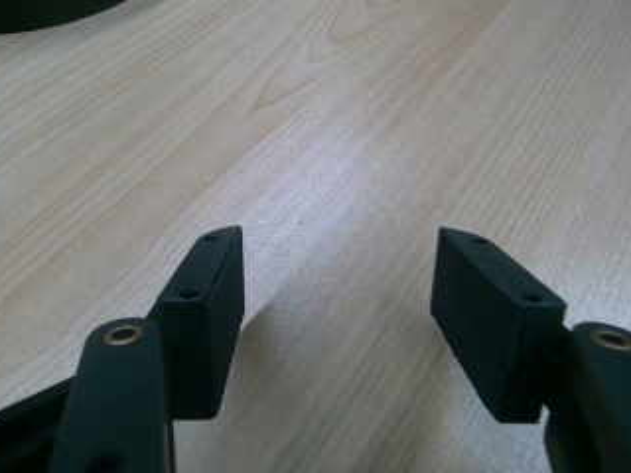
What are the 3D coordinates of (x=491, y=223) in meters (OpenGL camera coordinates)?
(0.052, 0.004, -0.128)

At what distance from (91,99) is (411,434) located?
155mm

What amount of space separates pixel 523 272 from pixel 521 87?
0.350ft

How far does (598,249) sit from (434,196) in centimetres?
4.7

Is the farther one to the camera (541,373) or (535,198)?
(535,198)

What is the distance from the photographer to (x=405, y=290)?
0.117 metres

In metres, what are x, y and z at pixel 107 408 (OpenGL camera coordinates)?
(-0.025, -0.021, -0.050)

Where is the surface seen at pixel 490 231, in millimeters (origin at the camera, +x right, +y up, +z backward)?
(51, 1, -126)

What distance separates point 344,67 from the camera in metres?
0.163

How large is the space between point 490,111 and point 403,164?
1.58 inches

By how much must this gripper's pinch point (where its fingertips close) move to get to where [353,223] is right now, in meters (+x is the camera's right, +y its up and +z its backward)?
(0.006, 0.011, -0.014)

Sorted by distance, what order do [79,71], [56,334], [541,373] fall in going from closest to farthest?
[541,373]
[56,334]
[79,71]

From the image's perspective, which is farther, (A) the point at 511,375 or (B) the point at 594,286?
(B) the point at 594,286

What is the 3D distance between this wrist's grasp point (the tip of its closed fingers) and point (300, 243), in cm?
1.5

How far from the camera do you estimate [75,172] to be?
0.138 m

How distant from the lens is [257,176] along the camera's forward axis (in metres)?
0.137

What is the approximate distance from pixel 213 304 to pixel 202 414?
2.0cm

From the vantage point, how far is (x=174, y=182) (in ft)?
0.446

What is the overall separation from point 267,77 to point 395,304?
9.9 cm

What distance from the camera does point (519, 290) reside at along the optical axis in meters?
0.072

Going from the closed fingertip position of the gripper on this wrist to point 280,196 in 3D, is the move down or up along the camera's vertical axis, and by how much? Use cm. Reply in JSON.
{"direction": "up", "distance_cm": 2.0}

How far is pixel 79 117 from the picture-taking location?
15.2 cm

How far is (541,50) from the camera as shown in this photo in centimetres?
16.7

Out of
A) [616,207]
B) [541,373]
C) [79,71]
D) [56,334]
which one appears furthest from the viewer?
[79,71]

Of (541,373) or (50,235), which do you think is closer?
(541,373)

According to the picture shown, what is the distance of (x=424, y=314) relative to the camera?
11.3 cm

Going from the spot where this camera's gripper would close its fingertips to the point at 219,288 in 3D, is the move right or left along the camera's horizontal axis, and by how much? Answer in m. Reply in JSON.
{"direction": "left", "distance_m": 0.022}
